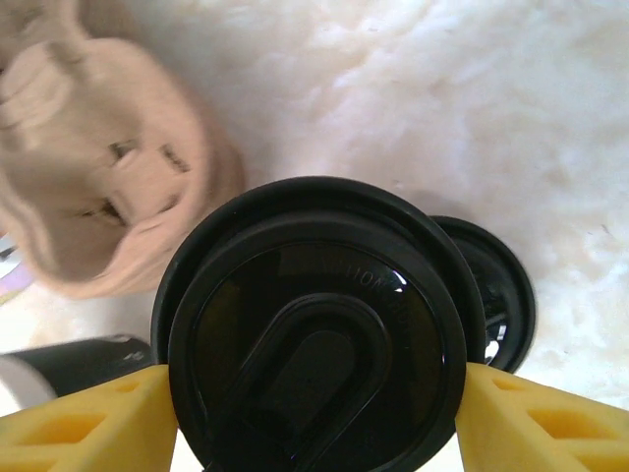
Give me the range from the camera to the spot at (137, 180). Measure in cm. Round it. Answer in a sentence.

The spot at (137, 180) is at a depth of 21 cm.

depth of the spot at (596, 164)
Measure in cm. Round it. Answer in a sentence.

The distance from the camera to the spot at (596, 164) is 20 cm.

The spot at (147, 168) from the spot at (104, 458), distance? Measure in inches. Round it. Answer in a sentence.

A string stretched from the spot at (147, 168) to the spot at (104, 458) would measure 7 in.

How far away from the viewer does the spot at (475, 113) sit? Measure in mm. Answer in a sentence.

In camera coordinates, the spot at (475, 113) has a depth of 210 mm.

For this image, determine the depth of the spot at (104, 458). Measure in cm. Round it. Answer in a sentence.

The depth of the spot at (104, 458) is 6 cm.

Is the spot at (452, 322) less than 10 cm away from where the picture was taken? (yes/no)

yes

